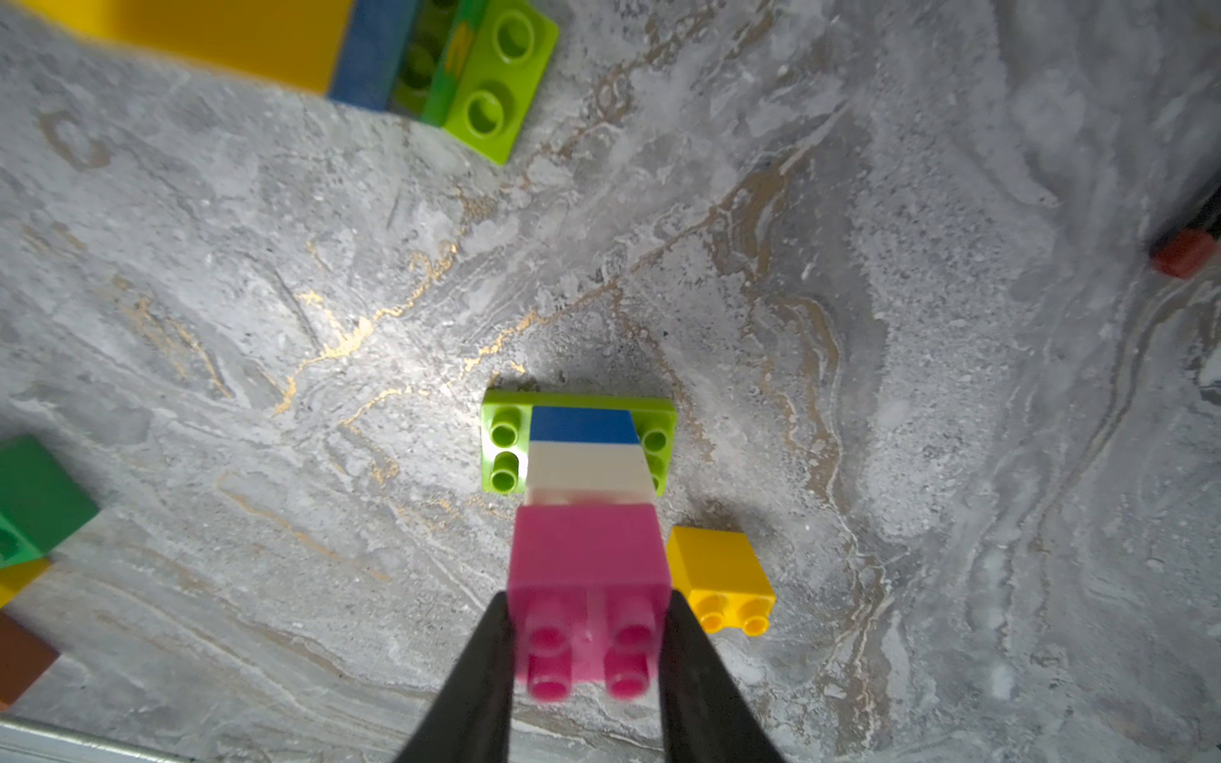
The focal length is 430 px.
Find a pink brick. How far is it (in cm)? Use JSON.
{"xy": [587, 563], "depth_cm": 8.4}
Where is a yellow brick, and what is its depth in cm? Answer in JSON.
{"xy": [718, 573], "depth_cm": 15.5}
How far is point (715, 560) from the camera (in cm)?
16.0
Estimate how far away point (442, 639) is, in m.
0.189
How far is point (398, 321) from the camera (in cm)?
13.1
